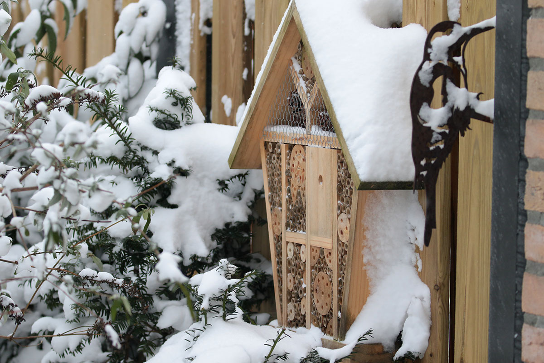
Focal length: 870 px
[request] Between the decorative metal scrollwork and the surface at column 275, row 59, which is at greater depth? Tell me briefly.
[reply] The surface at column 275, row 59 is the farther one.
[request] Can you tell how far the surface at column 533, row 256 is from the camera, in cm? Tell me briefly.
[reply] The camera is 120 centimeters from the surface at column 533, row 256.
[request] How much distance lies between the decorative metal scrollwork at column 452, row 110 and the surface at column 383, row 277, point to point, in cm? Tell me briefly.
[reply] 36 centimeters
[request] Quick one: the surface at column 536, row 200 nearer the lens than the surface at column 383, row 277?
[reply] yes
[request] how far away is the surface at column 536, row 200 from the surface at column 275, row 59
(in cm) Tell me briefly.
[reply] It's about 56 centimeters.
